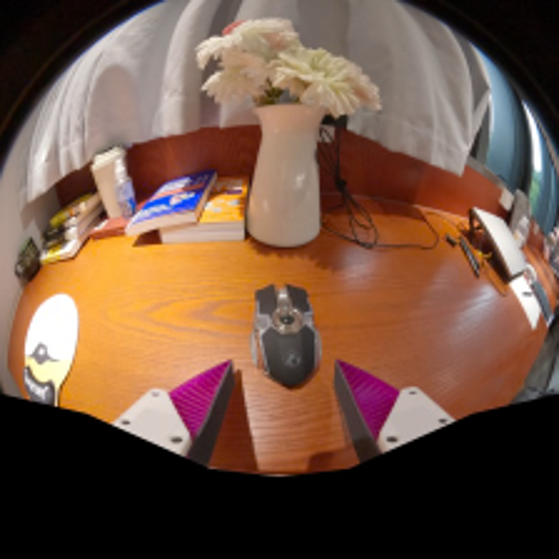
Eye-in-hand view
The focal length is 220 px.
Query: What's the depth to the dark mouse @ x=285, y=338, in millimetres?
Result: 194 millimetres
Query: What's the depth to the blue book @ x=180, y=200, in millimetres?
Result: 343 millimetres
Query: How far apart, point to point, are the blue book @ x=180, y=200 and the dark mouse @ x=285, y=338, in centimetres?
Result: 30.4 centimetres
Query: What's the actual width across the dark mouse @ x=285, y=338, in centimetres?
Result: 6.2 centimetres
